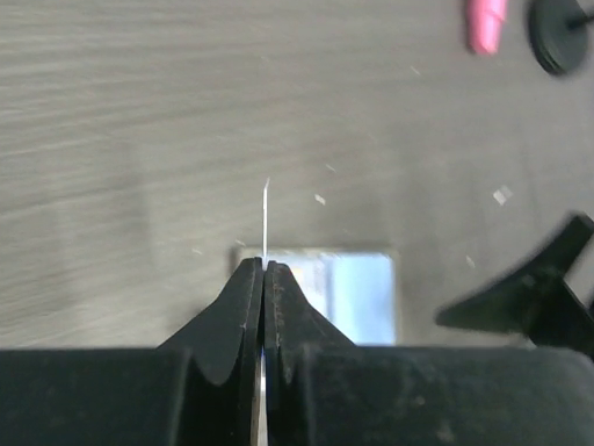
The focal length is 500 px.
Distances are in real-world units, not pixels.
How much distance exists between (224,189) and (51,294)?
0.448 feet

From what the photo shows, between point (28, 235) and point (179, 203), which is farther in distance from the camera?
point (179, 203)

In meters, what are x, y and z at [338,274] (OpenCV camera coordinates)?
(0.032, 0.041, 0.404)

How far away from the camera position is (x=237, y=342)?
8.7 centimetres

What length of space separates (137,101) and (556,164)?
49.2 centimetres

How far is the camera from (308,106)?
16.35 inches

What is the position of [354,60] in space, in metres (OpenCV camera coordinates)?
(0.051, -0.145, 0.447)

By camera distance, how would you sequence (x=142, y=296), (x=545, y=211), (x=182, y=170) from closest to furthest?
(x=142, y=296) → (x=182, y=170) → (x=545, y=211)

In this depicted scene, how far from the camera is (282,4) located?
411mm

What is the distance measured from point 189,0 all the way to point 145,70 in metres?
0.069

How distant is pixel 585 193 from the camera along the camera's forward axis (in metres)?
0.630

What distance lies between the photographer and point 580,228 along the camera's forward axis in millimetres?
338

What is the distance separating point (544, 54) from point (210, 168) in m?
0.444

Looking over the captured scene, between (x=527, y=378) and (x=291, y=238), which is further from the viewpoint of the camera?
(x=291, y=238)

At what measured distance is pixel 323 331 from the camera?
0.304 feet

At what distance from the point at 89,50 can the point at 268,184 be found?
15.7cm

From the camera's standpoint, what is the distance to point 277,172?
0.394 meters

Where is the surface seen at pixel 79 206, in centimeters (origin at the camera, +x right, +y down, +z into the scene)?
(-13.9, -1.1, 31.2)

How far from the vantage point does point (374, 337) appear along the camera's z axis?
1.368ft

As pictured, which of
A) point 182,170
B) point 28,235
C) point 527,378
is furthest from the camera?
point 182,170

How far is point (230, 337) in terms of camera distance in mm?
89

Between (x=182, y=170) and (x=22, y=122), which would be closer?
(x=22, y=122)

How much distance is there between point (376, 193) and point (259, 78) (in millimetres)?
143
